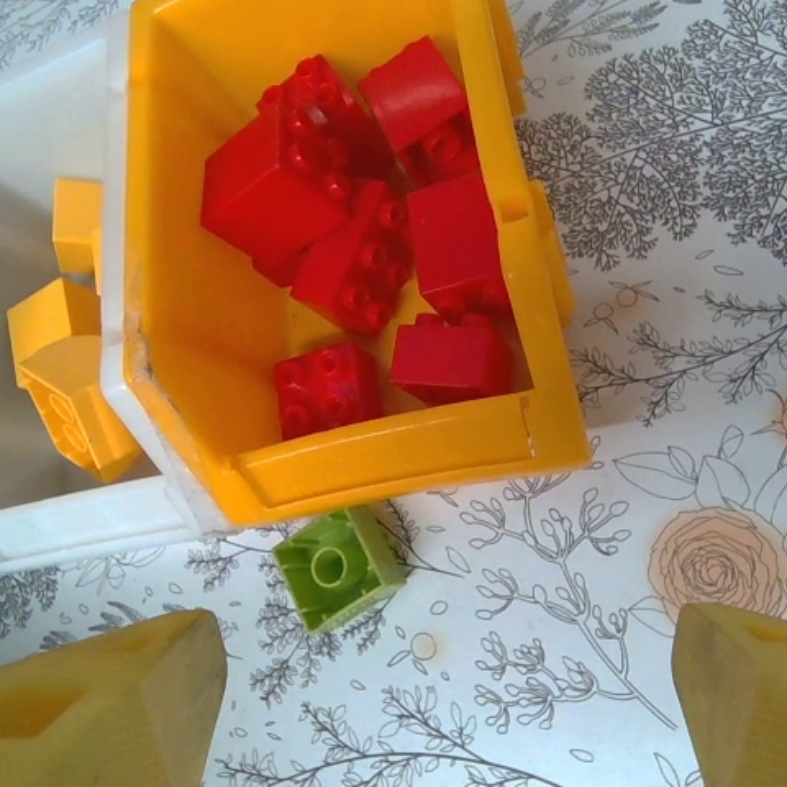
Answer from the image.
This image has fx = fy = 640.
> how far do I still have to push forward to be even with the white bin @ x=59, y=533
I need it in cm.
12.0 cm forward.
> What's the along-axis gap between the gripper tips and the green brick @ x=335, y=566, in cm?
10.3 cm in the pointing direction.
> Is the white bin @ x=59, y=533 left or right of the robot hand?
Left.
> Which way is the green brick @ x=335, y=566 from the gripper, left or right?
For the green brick @ x=335, y=566, it's left.
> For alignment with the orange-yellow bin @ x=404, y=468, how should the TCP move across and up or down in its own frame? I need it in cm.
You'd move 1.2 cm left and 3.1 cm down.
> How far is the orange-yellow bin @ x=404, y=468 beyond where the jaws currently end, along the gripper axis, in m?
The orange-yellow bin @ x=404, y=468: 0.097 m.
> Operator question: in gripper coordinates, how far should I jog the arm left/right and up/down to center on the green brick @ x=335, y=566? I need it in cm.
It's 3.6 cm left and 7.4 cm down.
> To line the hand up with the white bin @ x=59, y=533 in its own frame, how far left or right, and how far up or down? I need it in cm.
You'd move 13.9 cm left and 7.3 cm down.
